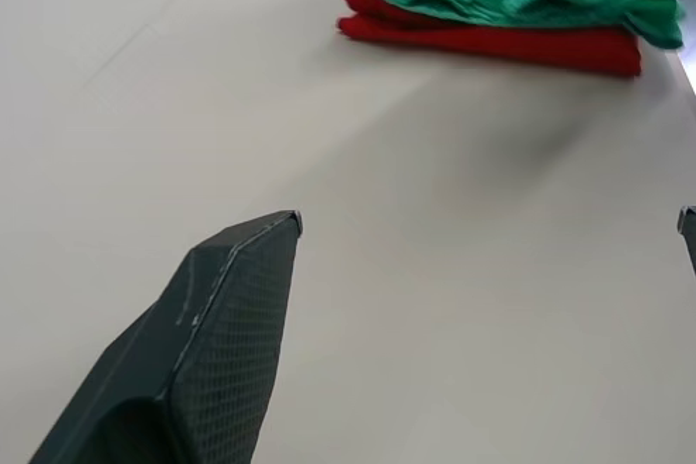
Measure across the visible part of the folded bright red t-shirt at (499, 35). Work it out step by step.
Physical size ~ 19.0 cm
Opposite edges: (354, 12), (640, 58)
Size in the image = sqrt((640 - 354)**2 + (58 - 12)**2) = 290 px
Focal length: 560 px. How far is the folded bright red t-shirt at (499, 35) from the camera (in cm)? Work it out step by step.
Distance = focal length * physical size / size in the image = 560 * 19.0 / 290 = 36.7 cm
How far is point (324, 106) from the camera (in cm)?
29.7
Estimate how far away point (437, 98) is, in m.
0.31
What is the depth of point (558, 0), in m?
0.35
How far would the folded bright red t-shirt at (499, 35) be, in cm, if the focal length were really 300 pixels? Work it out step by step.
Distance = focal length * physical size / size in the image = 300 * 19.0 / 290 = 19.7 cm
